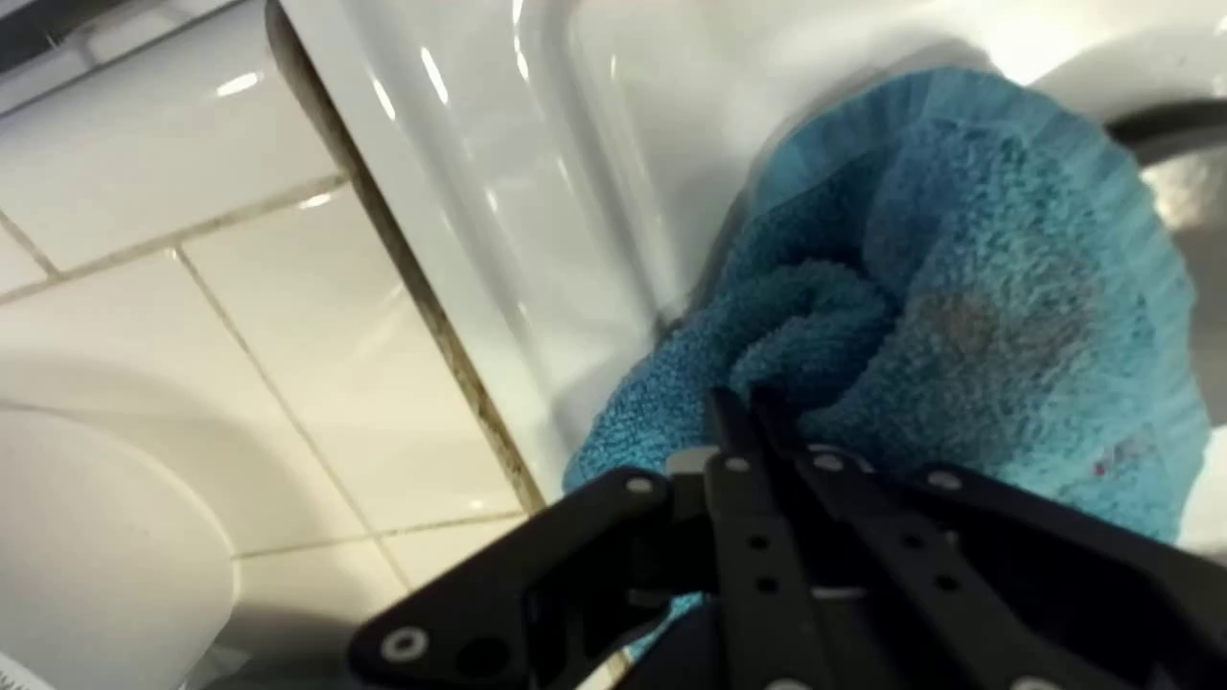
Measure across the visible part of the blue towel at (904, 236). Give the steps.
Actual size ≈ 8.2 cm
Edges: (885, 467), (918, 73)
Size in pixels = √((918 − 885)² + (467 − 73)²) = 395 px
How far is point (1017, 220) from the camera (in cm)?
12.8
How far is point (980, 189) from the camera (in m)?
0.130
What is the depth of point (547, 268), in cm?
18.2
